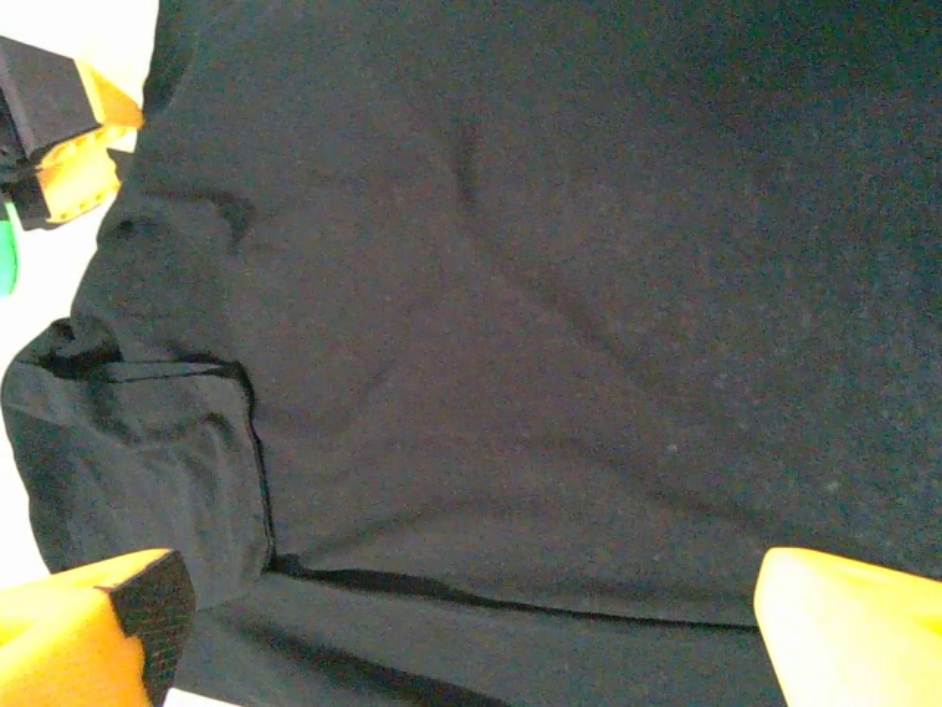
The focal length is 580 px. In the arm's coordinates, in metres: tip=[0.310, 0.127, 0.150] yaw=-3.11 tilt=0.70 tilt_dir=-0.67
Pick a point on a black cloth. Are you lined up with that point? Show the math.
Black cloth: pixel (492, 320)
Where the gripper would land if lowered straight down: (679, 449)
Gap right in the picture ≈ -0.078 m
Gap up in the picture ≈ 0.048 m
Picture right, in the arm's axes = (cos(yaw), sin(yaw)) = (cos(-3.11), sin(-3.11)) = (-1.000, -0.032)
Picture up, in the arm's axes = (-sin(yaw), cos(yaw)) = (0.032, -1.000)
Move = gap right · picture right + gap up · picture up = -0.078 · (-1.000, -0.032) + 0.048 · (0.032, -1.000) = (0.080, -0.046) m
Goal = tip + move = (0.310, 0.127) + (0.080, -0.046) = (0.390, 0.081) m
Length of the move = √(0.080² + (-0.046)²) = 0.092 m
Lined up (within 0.02 m)? 0.092 ≥ 0.02, so no
